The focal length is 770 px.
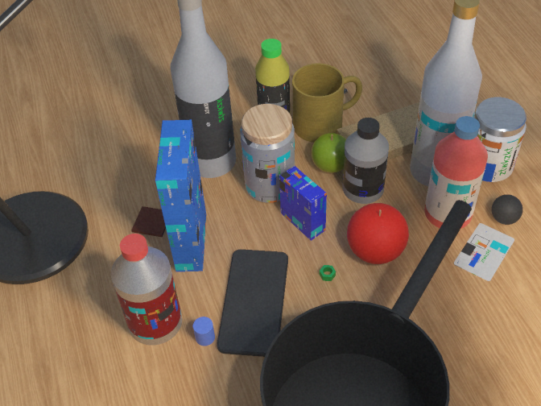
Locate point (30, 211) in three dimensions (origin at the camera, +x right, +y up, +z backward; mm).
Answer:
(-342, -12, -1102)

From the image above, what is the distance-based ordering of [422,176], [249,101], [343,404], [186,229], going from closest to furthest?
[343,404] < [186,229] < [422,176] < [249,101]

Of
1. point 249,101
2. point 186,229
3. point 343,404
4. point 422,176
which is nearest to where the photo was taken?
point 343,404

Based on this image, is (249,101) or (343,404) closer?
(343,404)

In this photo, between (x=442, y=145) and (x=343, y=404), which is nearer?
(x=343, y=404)

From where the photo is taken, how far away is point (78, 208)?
110.3 cm

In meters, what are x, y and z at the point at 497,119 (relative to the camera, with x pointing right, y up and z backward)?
(0.318, 0.117, -1.060)

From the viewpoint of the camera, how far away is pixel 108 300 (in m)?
1.021

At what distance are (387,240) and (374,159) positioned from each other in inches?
4.78

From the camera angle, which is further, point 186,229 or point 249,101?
point 249,101

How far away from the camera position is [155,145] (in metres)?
1.204

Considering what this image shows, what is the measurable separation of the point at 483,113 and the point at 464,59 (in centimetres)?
13.0

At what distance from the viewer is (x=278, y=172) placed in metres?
1.066

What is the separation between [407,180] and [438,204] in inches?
4.05

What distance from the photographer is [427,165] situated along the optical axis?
3.606 ft

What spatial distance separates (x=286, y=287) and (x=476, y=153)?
0.305 meters

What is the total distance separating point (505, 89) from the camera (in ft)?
4.136

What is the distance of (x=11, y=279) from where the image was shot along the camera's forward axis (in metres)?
1.031

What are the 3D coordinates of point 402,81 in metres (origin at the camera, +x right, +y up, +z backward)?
(0.221, 0.204, -1.281)

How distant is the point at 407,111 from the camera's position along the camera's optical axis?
1.204m

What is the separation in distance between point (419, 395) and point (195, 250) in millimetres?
339

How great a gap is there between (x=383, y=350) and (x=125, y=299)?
0.313 metres

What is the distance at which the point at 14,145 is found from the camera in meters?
1.214
